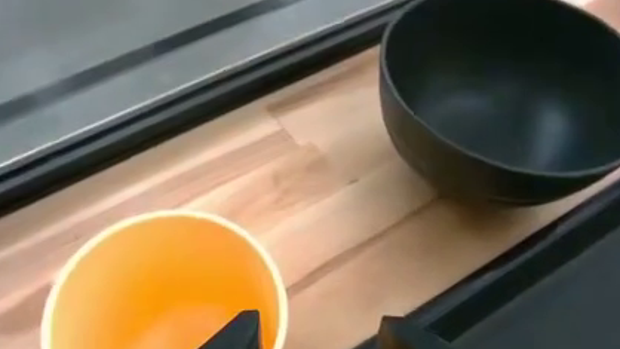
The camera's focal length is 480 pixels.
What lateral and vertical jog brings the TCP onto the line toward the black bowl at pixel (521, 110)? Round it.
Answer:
6 inches to the right; 1 inch up
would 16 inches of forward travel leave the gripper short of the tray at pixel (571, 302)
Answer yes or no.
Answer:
no
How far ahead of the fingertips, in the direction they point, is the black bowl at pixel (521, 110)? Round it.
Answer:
10 inches
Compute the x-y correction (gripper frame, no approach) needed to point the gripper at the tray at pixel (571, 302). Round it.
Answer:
7 inches to the right, 3 inches down
